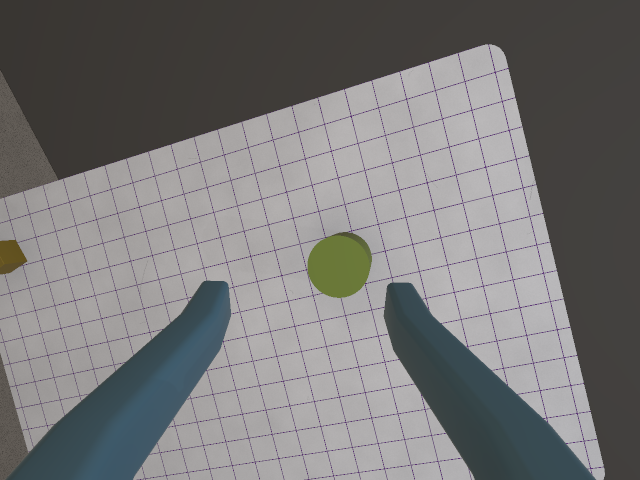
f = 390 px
What's the distance between the gripper's fingertips and the cylinder? Answer in millimetres. Leave out the unit.
=> 95
In the robot's wrist image, does the tool tip move up or down to aim at the spot at <46, 20>?
=> up
How far would the fingers have to move in a straight line to touch the cube? Answer in millimetres. Leave out the unit.
=> 281
Is the spot at <46, 20> right of the gripper or left of it?
=> left
I need to center on the spot at <559, 290>. Shift left or right?
=> right
how far is the spot at <424, 258> off the gripper centerline, left or right? Answer in millimetres.
=> 75 right
